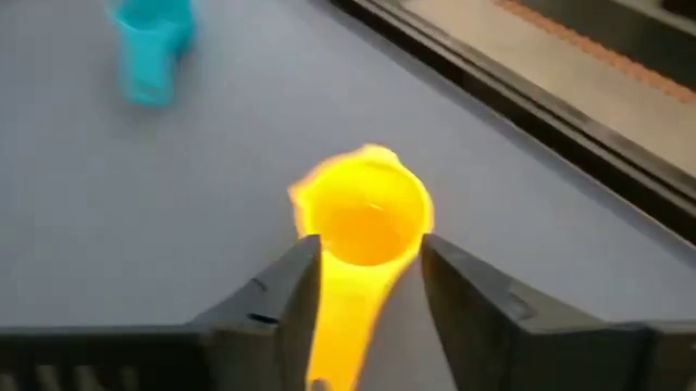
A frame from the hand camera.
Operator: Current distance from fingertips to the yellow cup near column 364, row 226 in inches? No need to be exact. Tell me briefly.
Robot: 4in from the fingertips.
